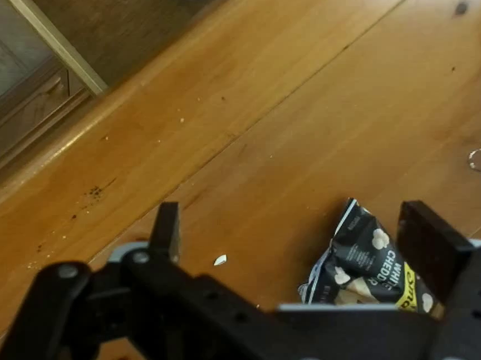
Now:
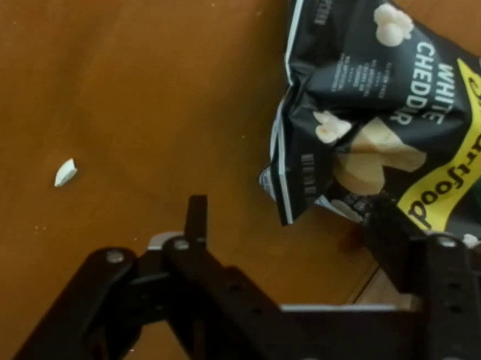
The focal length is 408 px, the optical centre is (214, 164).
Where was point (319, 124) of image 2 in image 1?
[336, 273]
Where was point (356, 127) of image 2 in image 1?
[351, 279]
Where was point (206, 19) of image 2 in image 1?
[302, 211]
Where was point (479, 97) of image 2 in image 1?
[410, 282]
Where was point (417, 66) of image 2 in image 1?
[386, 261]
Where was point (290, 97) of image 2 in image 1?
[328, 257]
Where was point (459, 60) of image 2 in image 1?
[405, 262]
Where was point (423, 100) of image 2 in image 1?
[384, 277]
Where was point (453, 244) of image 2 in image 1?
on the gripper
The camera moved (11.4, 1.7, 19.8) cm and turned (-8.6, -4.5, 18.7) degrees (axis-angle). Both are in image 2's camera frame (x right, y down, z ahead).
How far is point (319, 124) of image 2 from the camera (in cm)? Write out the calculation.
Match in image 1: (336, 273)
Lens distortion: small
Without the rotation = (336, 273) rotated by (8.6, 4.5, -18.7) degrees = (388, 163)
Disparity in x = 388 - 319 = 69 px
Pixels from centre = 388 - 214 = 174 px
Depth = (focal length × move right - pixels from centre × move ahead) / disparity = (408 × 11.4 - 174 × 19.8) / 69 = (4651.2 - 3445.2) / 69 = 1206 / 69 = 17.5 cm
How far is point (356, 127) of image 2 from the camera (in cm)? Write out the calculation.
Match in image 1: (351, 279)
Lens distortion: small
Without the rotation = (351, 279) rotated by (8.6, 4.5, -18.7) degrees = (404, 164)
Disparity in x = 404 - 356 = 48 px
Pixels from centre = 404 - 214 = 190 px
Depth = (focal length × move right - pixels from centre × move ahead) / disparity = (408 × 11.4 - 190 × 19.8) / 48 = (4651.2 - 3762) / 48 = 889.2 / 48 = 18.5 cm
